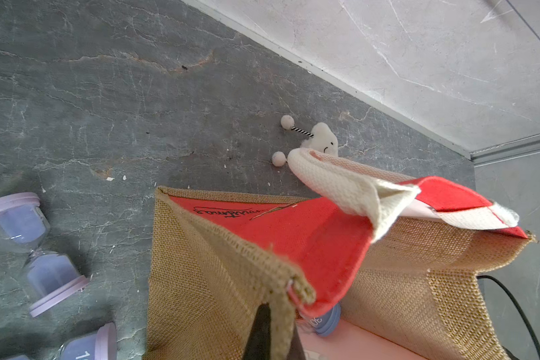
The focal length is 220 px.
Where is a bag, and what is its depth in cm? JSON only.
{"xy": [409, 287], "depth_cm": 18.3}
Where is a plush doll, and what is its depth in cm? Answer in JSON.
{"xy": [322, 139], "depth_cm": 35.9}
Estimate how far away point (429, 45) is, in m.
0.380
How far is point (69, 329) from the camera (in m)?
0.228
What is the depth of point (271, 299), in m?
0.082
